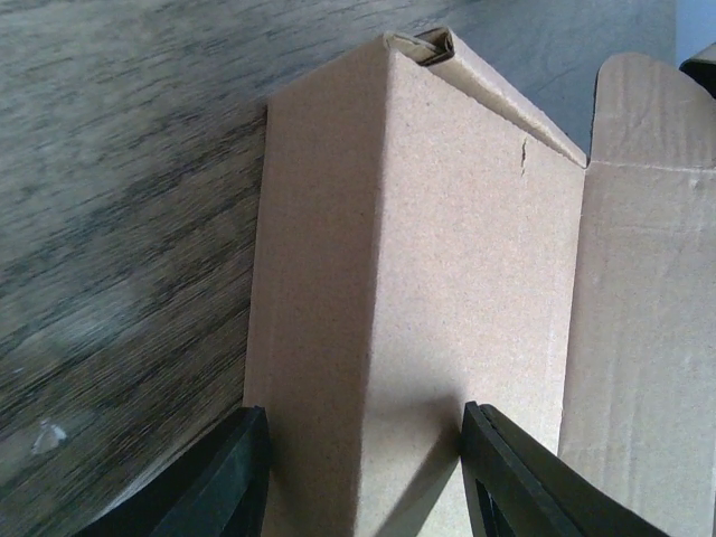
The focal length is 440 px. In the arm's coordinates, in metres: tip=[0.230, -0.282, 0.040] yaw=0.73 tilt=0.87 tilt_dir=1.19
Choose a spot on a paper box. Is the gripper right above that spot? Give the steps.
Paper box: at (418, 262)
Going straight down, the gripper lands at: (365, 432)
Error right in the picture ≈ -0.001 m
Error up in the picture ≈ 0.038 m
Picture right, in the arm's axes = (cos(yaw), sin(yaw)) = (cos(0.73), sin(0.73)) = (0.745, 0.667)
Picture up, in the arm's axes = (-sin(yaw), cos(yaw)) = (-0.667, 0.745)
Move = error right × picture right + error up × picture up = -0.001 × (0.745, 0.667) + 0.038 × (-0.667, 0.745) = (-0.026, 0.028) m
Goal = tip + move = (0.230, -0.282) + (-0.026, 0.028) = (0.204, -0.254) m
Distance to move = √((-0.026)² + 0.028²) = 0.038 m
Lined up (within 0.02 m)? 0.038 ≥ 0.02, so no
